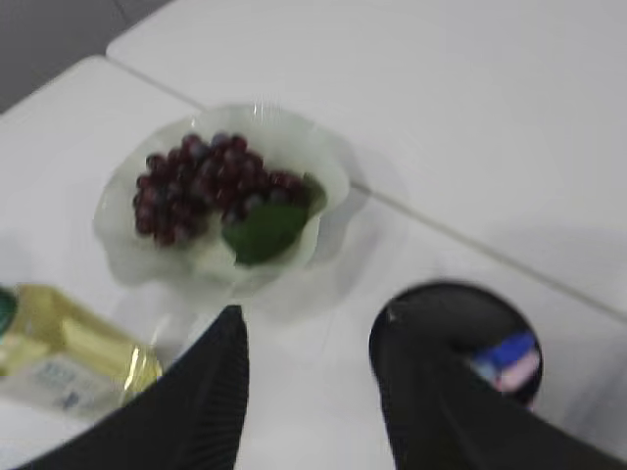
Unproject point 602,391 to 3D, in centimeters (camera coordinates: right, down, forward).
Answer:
(17.9, 10.9, 30.3)

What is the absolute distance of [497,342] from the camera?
0.235 metres

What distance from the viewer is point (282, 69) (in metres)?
0.581

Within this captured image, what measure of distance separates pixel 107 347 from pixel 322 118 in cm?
30.8

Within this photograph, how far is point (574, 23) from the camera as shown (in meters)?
0.518

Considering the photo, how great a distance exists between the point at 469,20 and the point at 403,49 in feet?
0.282

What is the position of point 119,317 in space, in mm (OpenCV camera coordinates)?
(-169, 87, 416)

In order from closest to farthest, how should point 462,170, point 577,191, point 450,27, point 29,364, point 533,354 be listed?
point 533,354 < point 29,364 < point 577,191 < point 462,170 < point 450,27

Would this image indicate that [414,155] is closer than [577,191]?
No

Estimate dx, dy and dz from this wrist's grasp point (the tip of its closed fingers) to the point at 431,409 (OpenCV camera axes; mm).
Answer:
(20, 6, -43)

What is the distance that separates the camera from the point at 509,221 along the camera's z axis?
15.31 inches

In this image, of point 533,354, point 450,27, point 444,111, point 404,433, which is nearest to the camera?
point 404,433

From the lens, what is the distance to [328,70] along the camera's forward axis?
560mm

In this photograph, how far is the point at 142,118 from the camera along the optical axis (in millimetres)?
578

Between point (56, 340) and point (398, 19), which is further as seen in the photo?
point (398, 19)

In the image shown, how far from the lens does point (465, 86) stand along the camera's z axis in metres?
0.495

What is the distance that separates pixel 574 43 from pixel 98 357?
52.2cm

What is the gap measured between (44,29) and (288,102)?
2.255 feet

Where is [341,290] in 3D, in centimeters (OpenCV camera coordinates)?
(2.0, 5.9, 38.4)

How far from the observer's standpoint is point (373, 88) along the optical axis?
0.524 metres

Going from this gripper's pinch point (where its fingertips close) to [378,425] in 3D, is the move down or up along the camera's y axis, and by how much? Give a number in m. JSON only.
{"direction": "down", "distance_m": 0.113}

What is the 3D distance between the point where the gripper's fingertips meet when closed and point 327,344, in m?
0.249

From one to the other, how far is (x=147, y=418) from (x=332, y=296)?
314 mm

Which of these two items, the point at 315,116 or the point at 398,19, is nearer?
the point at 315,116

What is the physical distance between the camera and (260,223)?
369 millimetres

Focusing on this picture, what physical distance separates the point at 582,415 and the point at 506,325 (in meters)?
0.114

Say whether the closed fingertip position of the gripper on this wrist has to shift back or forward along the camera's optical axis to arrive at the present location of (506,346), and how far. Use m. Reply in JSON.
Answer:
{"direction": "forward", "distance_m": 0.109}
